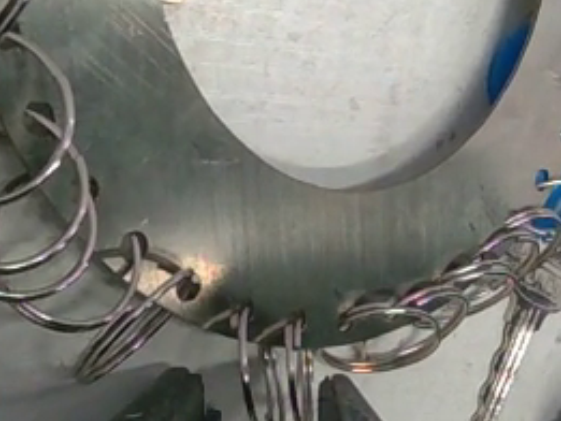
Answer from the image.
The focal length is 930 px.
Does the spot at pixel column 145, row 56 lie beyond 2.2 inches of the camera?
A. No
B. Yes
B.
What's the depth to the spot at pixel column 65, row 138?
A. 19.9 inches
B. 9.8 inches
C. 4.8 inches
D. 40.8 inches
C.
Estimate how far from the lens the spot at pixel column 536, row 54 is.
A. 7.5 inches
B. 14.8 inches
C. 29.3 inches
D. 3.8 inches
A.
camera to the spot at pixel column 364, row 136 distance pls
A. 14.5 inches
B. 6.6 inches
B.
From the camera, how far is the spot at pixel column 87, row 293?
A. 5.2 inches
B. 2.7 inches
A.
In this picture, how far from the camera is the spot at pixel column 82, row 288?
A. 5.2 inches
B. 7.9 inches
A.
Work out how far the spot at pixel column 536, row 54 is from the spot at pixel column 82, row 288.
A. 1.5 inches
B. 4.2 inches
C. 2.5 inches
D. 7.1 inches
B.
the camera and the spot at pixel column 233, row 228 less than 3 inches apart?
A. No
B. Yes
A.
